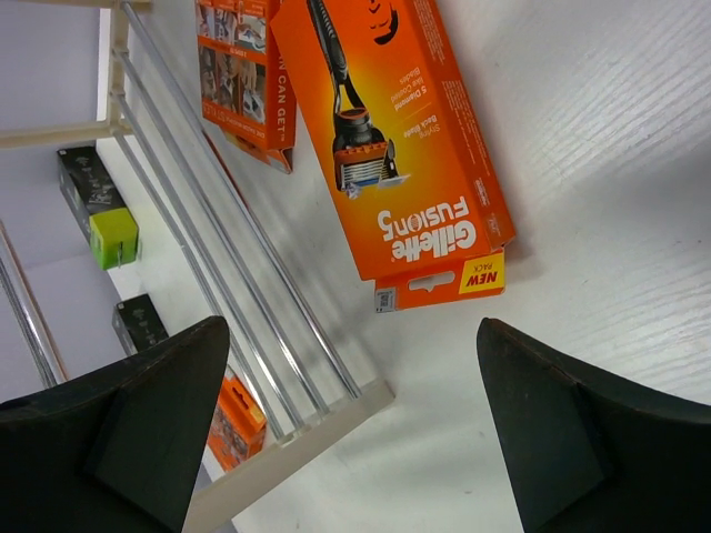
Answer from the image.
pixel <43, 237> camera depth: 856 mm
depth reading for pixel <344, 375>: 328 mm
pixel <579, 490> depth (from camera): 82 mm
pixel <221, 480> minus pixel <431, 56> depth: 49 mm
